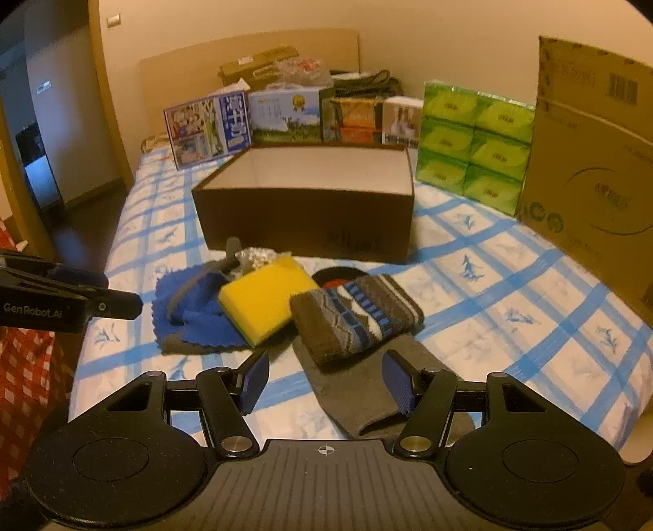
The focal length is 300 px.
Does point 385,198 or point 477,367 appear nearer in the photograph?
point 477,367

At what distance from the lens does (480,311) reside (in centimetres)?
37.6

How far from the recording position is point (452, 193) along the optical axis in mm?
642

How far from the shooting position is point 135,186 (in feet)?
2.764

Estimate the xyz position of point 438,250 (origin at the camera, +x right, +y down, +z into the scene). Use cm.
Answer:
(18.4, -5.1, 48.1)

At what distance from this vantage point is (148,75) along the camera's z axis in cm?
116.8

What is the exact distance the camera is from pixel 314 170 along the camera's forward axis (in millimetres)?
630

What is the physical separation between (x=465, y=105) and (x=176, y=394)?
2.281ft

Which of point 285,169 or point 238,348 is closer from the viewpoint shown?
point 238,348

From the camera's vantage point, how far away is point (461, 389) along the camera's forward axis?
0.086 m

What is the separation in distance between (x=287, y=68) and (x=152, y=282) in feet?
4.160

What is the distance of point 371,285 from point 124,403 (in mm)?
323

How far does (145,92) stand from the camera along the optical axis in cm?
121.6

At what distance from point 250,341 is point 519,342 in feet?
1.081

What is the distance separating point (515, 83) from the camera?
82.0 centimetres

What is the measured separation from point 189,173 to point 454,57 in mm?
1220

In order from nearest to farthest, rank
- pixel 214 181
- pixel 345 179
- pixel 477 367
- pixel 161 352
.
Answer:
pixel 477 367 < pixel 161 352 < pixel 214 181 < pixel 345 179

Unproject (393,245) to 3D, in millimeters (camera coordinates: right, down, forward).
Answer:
(98, -54, 439)

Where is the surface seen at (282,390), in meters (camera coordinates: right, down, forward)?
(-0.047, 0.115, 0.310)

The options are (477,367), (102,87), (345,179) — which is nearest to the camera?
(477,367)

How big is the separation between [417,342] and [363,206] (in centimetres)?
19.5

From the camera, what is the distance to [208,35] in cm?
119.9

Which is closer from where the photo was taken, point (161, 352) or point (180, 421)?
point (180, 421)
